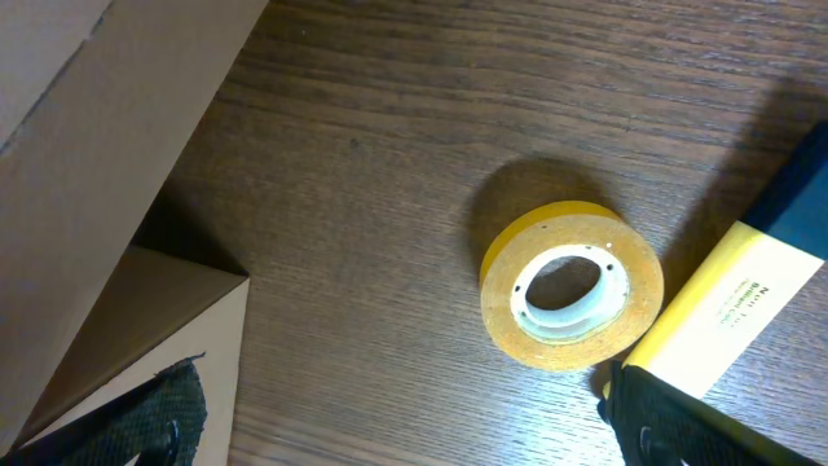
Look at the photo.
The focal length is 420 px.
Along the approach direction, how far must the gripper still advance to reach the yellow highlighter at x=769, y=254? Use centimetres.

3.8 centimetres

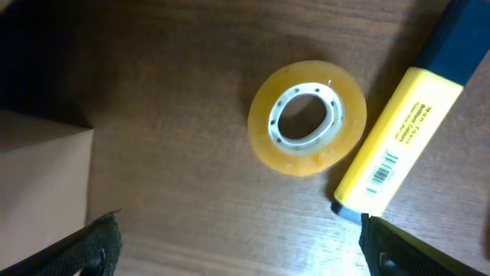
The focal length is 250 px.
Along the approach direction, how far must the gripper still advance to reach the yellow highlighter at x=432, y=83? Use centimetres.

4.2 centimetres

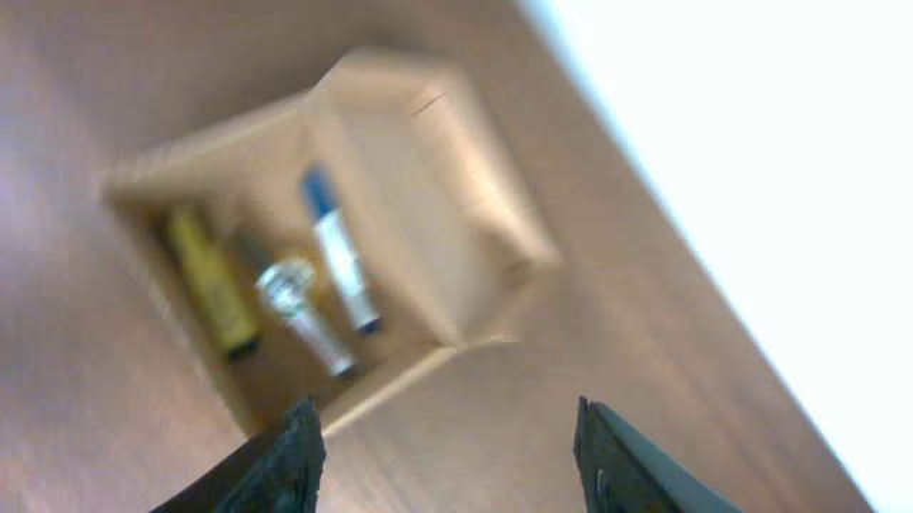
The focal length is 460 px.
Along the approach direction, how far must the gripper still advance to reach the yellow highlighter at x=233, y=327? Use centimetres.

21.1 centimetres

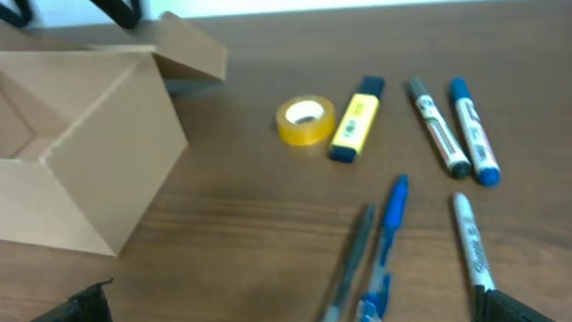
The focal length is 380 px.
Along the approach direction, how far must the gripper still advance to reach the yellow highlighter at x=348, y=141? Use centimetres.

23.8 centimetres

